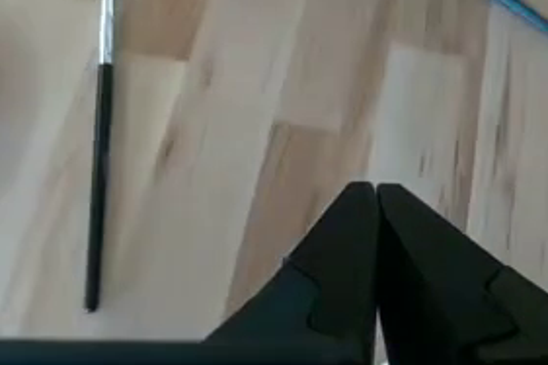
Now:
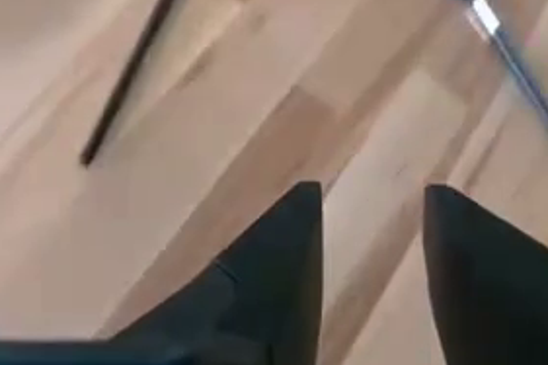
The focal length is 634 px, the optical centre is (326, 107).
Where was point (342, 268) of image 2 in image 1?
hidden
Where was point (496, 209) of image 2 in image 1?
[540, 155]
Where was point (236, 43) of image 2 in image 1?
[196, 107]
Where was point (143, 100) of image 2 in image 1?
[125, 212]
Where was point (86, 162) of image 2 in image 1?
[93, 308]
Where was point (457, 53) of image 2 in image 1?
[428, 7]
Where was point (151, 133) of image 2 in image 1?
[147, 243]
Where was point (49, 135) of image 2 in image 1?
[45, 294]
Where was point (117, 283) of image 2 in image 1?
out of view
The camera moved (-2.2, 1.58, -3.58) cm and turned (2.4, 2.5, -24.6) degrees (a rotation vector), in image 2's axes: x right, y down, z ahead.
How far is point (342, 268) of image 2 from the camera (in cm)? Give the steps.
In image 1: hidden, so can't triangulate
Depth ≈ 28.1 cm
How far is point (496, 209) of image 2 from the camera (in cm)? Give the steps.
In image 1: (540, 155)
Lens distortion: small
Without the rotation = (540, 155) rotated by (-2.4, -2.5, 24.6) degrees = (467, 259)
Disparity in y = 259 - 209 = 50 px
Pixels from centre = 259 - 107 = 152 px
Depth = (focal length · move down - pixels from centre · move ahead) / disparity = (634 · 1.58 - 152 · (-3.58)) / 50 = (1001.72 - (-544.16)) / 50 = 1545.88 / 50 = 30.9 cm
